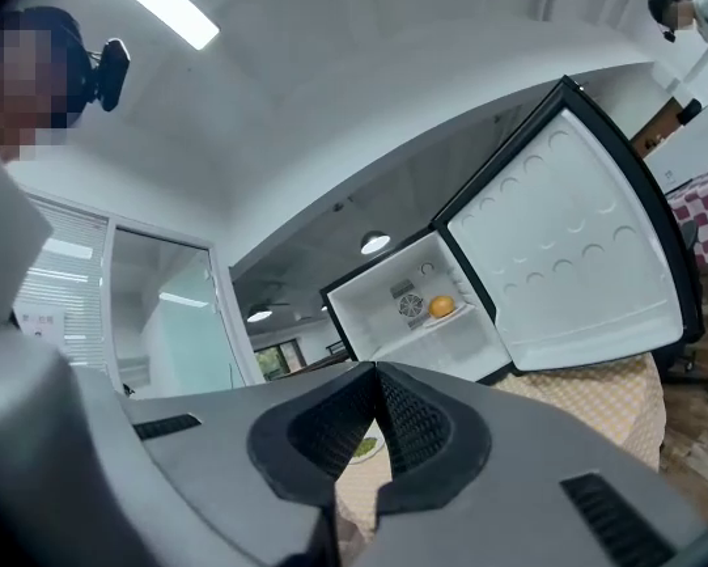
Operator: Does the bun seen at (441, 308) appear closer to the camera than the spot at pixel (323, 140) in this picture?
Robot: yes
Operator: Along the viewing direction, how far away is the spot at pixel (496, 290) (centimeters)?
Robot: 38.5 cm
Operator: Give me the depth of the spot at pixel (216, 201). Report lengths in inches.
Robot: 82.9 in
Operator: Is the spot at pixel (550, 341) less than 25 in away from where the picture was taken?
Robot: yes
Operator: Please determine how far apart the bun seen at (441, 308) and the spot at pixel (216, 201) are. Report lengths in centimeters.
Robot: 273.1 cm
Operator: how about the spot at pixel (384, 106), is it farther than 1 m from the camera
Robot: yes
